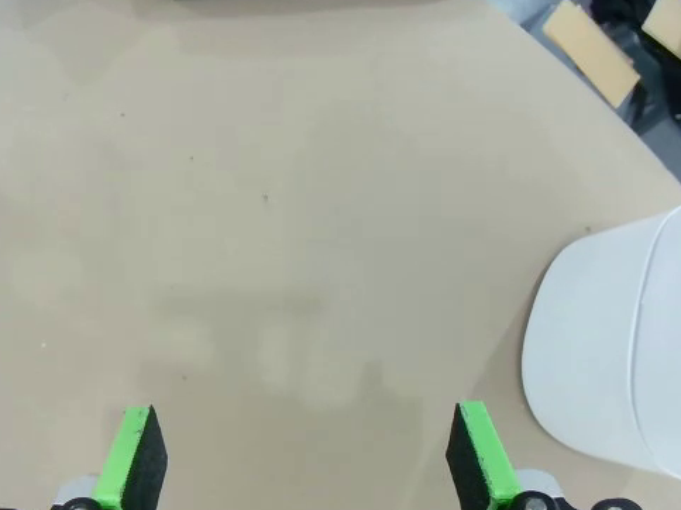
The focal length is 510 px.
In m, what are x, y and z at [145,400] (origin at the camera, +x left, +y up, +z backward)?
(0.093, -0.068, -0.224)

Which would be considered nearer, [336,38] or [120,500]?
[120,500]

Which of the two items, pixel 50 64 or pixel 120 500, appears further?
pixel 50 64

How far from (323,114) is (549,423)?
0.683 ft

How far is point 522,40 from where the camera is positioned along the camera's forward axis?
1.014ft

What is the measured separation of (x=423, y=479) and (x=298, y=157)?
180 millimetres

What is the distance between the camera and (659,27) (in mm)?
952

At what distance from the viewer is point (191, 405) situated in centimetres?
22.9

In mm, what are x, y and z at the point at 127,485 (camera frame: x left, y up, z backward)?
(48, -50, -98)

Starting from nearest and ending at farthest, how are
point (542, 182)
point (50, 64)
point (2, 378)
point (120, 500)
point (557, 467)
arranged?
point (120, 500) → point (2, 378) → point (50, 64) → point (557, 467) → point (542, 182)

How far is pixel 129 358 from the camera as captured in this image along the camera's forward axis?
0.226 m

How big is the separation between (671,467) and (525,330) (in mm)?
116

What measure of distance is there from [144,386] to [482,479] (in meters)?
0.176

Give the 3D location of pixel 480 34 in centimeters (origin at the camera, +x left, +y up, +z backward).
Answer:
(-8.8, 14.3, -30.1)

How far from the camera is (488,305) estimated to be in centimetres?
27.0

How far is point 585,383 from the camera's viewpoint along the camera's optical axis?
0.216 meters

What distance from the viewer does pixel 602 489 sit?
26.9cm

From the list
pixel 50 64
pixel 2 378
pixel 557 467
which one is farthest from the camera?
pixel 557 467

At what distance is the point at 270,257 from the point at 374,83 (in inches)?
4.51

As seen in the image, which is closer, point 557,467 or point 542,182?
point 557,467

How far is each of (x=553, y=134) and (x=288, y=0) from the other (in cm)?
18.1

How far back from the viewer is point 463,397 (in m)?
0.258

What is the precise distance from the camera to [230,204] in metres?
0.249
